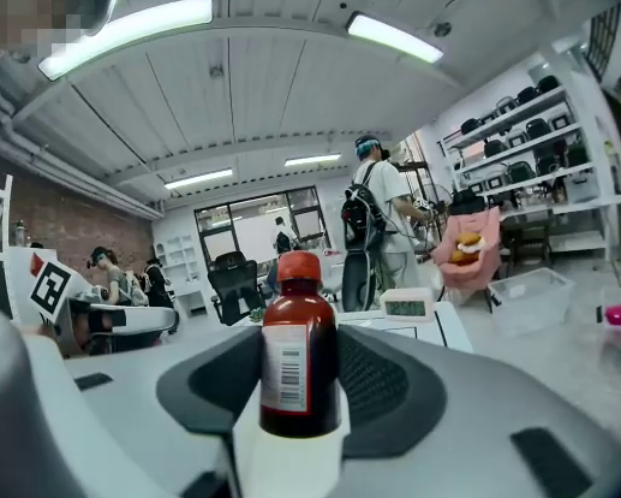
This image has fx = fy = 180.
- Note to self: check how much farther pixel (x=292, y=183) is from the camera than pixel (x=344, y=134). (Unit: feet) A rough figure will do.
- 4 feet
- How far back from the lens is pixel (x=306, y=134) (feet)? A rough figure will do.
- 9 feet
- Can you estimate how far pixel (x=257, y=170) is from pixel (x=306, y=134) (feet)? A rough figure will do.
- 5 feet
